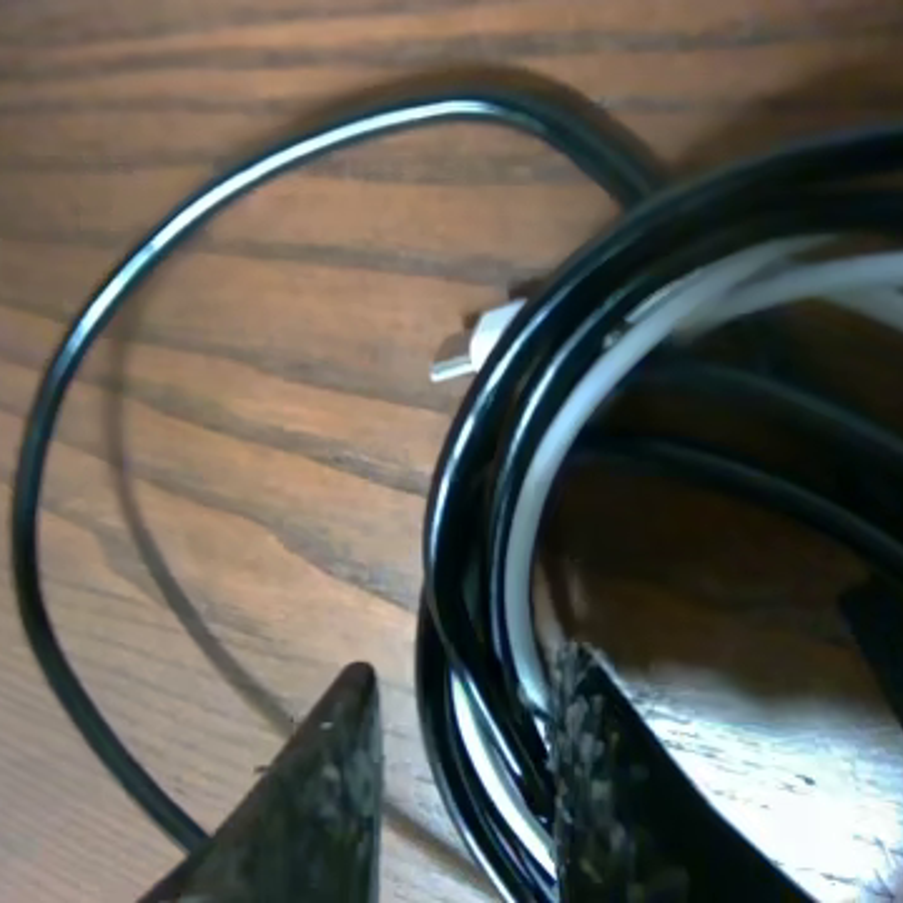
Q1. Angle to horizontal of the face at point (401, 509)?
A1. 0 deg

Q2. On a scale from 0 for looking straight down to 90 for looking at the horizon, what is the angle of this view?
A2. 31 deg

